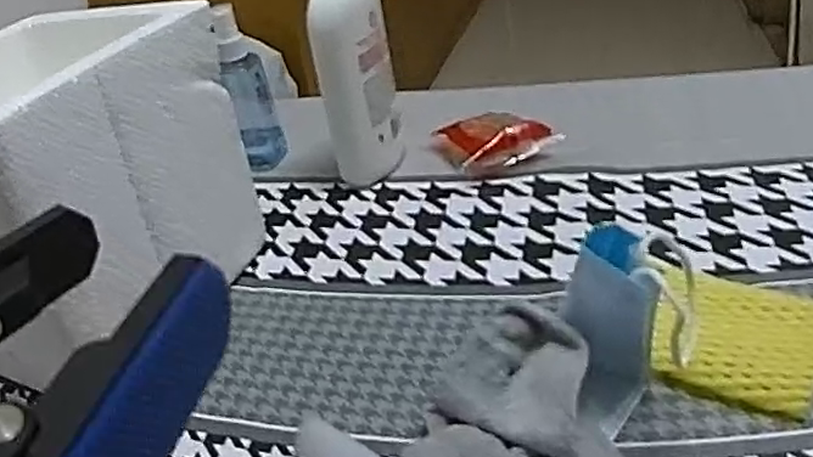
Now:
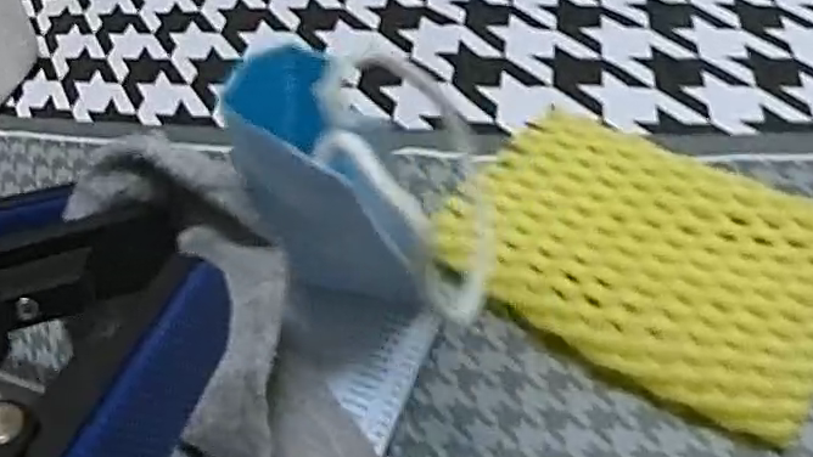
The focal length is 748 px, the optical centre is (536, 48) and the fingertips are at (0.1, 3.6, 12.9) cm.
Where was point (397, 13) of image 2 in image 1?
[539, 216]
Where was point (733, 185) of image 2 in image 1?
[764, 294]
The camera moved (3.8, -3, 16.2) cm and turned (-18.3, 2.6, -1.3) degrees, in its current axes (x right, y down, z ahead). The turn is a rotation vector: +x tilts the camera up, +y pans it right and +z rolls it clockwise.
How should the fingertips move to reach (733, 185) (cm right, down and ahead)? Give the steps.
Match in image 1: (764, 294)
Lens distortion: too large to triangulate
Depth ≈ 20.6 cm
Right of the camera ≈ 5.6 cm
Down from the camera ≈ 3.9 cm
Offset = (right, down, depth) - fingertips = (5.6, 3.9, 20.6) - (0.1, 3.6, 12.9) = (5.5, 0.3, 7.7) cm
Between the fingers? no
